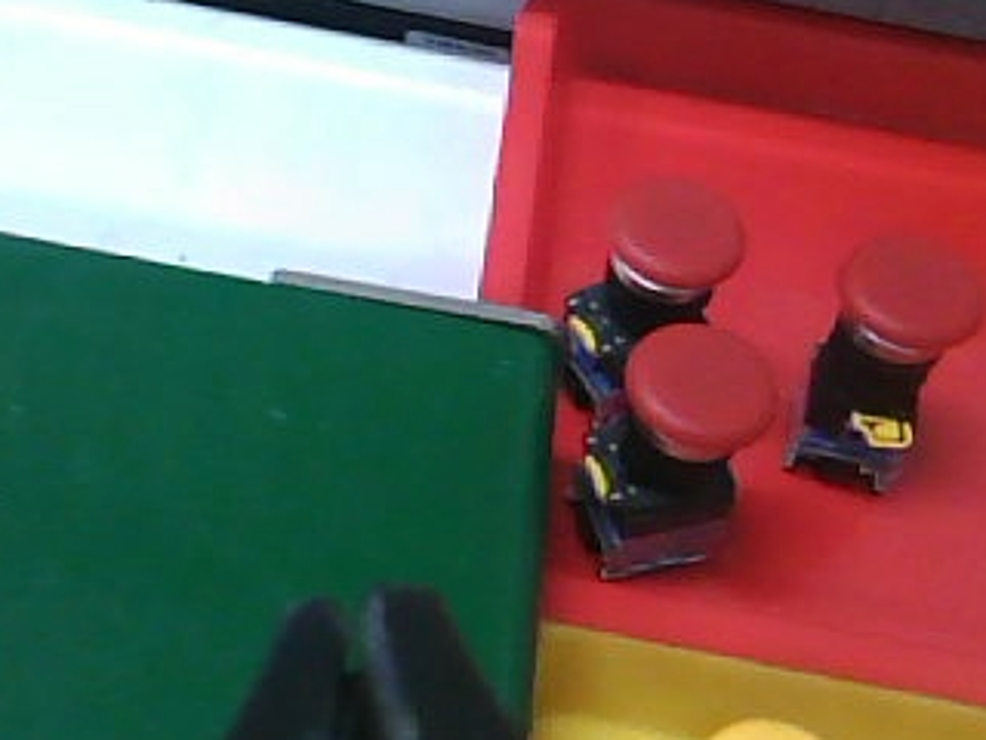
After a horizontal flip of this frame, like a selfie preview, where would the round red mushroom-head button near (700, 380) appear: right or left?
left
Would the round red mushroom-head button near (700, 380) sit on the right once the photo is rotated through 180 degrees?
no
